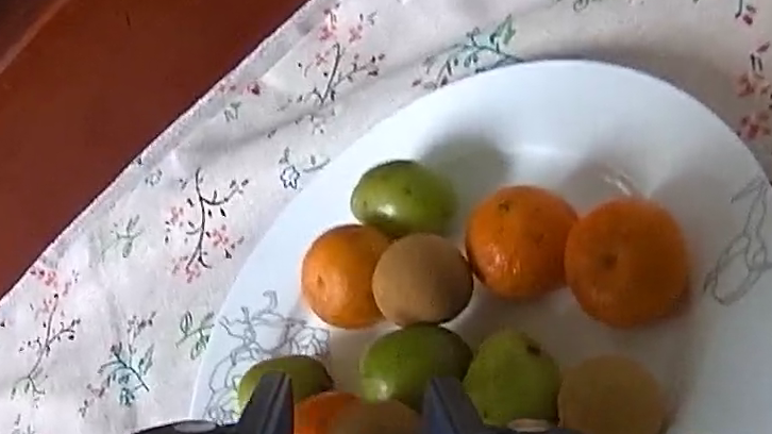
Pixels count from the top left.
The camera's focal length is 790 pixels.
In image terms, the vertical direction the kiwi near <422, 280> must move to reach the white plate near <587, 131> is up.
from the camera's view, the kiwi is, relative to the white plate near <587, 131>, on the left.
